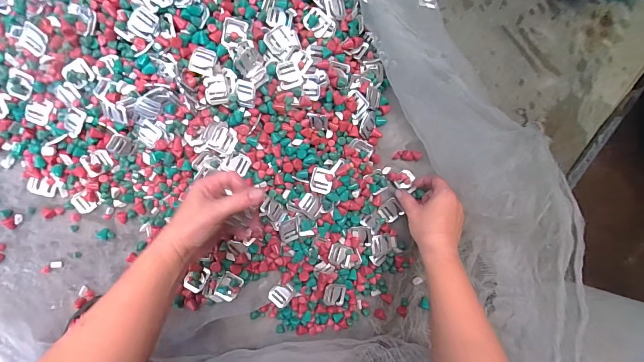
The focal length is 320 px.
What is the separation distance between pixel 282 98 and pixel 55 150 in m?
0.315

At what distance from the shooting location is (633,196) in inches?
27.67

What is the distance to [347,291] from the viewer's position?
18.52 inches

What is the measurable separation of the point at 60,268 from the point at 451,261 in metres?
0.522

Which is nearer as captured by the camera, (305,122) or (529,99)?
(305,122)

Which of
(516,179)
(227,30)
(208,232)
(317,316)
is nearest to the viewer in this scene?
(208,232)

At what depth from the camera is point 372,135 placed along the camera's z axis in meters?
0.470

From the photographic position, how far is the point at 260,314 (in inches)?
18.45

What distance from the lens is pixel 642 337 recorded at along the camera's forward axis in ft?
1.424

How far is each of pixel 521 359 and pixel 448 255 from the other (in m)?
0.140

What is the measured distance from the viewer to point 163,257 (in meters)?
0.316

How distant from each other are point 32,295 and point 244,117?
1.239ft

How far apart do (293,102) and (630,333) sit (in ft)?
1.850

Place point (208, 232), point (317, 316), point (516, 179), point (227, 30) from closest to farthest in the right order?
point (208, 232) < point (516, 179) < point (227, 30) < point (317, 316)

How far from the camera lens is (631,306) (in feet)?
1.644

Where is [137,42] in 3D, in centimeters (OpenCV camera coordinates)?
(-23.9, -17.9, 41.7)

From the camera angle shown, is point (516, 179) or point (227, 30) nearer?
point (516, 179)

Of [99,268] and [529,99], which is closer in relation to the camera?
[99,268]

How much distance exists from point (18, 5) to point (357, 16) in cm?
46.7

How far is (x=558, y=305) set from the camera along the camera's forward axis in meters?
0.375

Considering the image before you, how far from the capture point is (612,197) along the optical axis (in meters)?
0.766

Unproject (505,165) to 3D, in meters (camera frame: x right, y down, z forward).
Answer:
(0.225, -0.019, 0.394)

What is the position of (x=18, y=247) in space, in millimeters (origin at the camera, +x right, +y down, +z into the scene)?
(-419, 91, 445)
